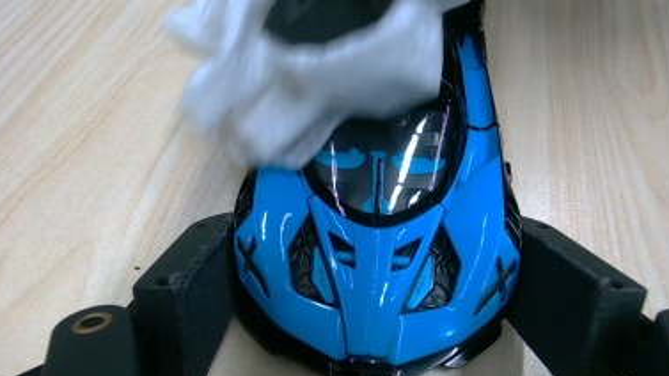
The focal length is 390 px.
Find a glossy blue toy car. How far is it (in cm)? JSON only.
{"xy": [377, 233], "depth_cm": 7.9}
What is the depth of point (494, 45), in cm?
15.3
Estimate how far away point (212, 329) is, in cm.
7.2
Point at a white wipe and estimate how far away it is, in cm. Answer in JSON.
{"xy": [272, 91], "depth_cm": 7.3}
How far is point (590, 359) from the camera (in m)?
0.063
